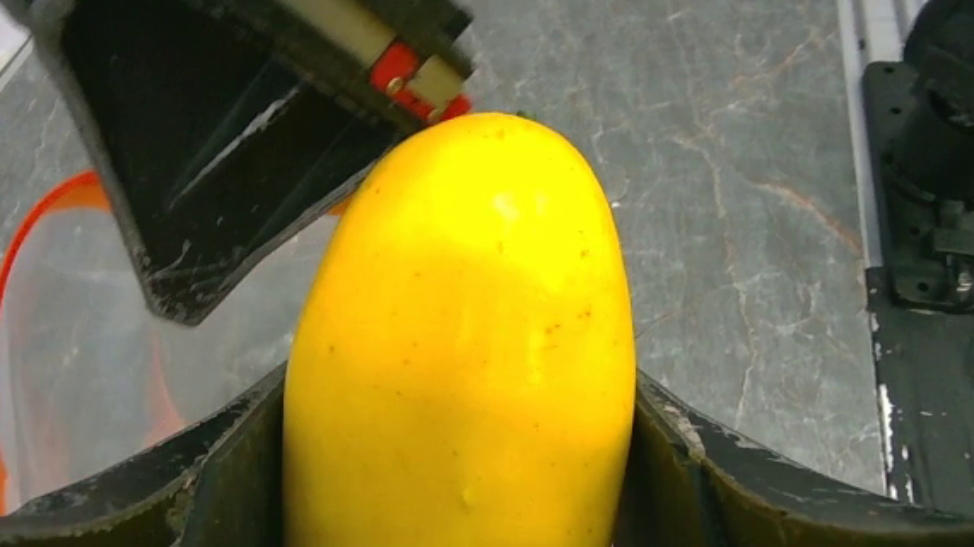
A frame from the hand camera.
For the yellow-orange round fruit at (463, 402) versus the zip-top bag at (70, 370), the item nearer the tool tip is the yellow-orange round fruit.
